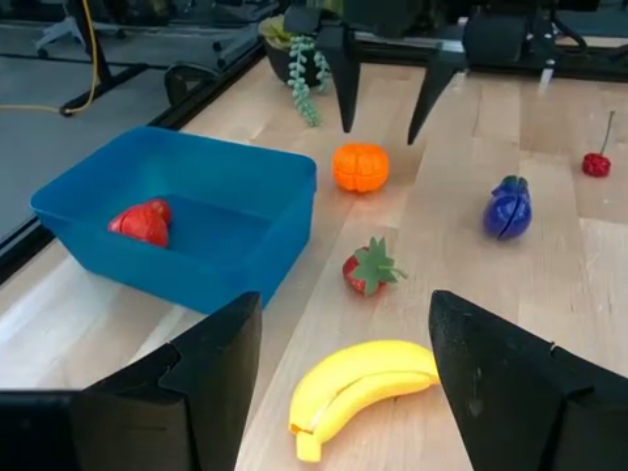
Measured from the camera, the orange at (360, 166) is 37 centimetres away.
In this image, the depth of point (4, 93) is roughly 274 centimetres.
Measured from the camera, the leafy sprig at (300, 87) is 53 centimetres away.
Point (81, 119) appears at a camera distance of 239 centimetres.
